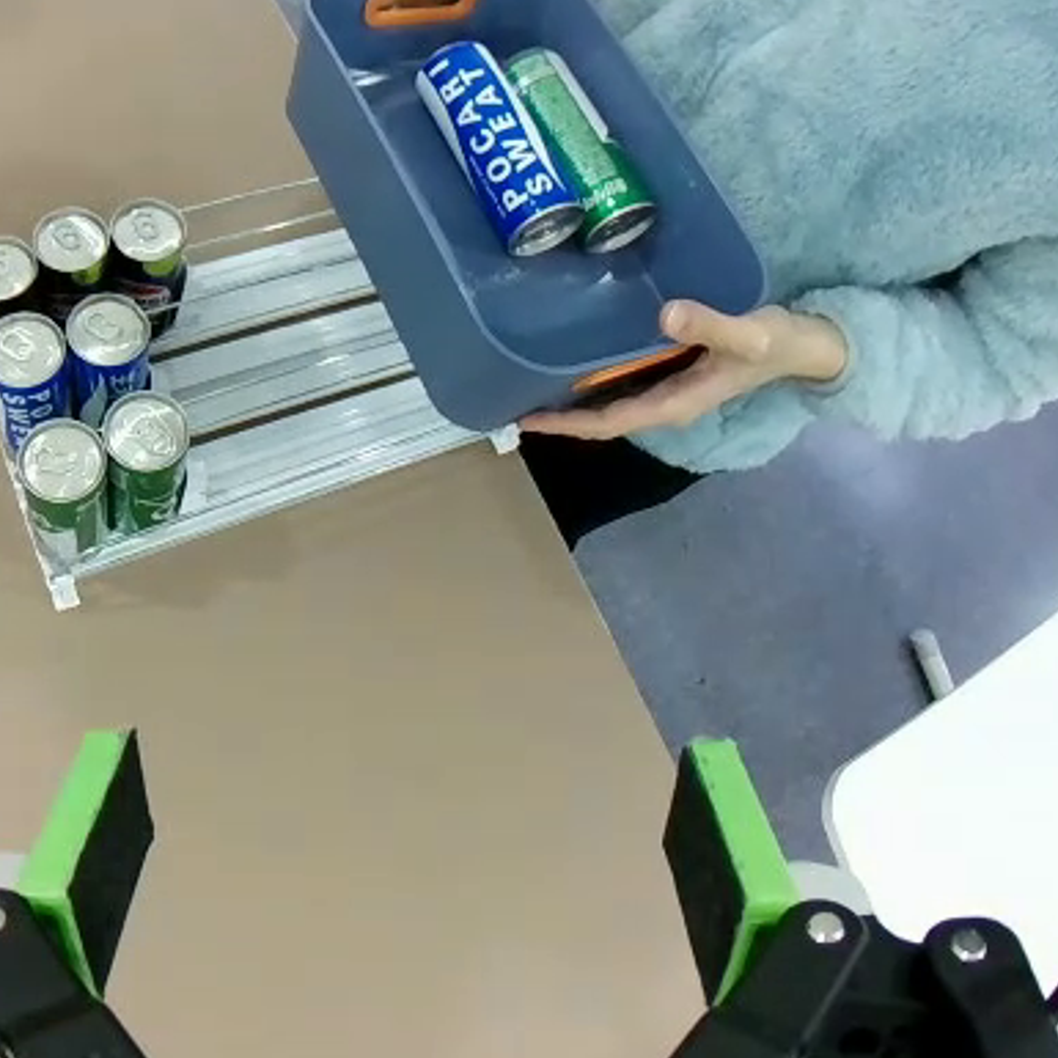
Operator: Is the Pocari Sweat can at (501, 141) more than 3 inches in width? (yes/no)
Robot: No
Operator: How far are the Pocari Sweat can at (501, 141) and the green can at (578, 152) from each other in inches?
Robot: 1.9 inches or so.
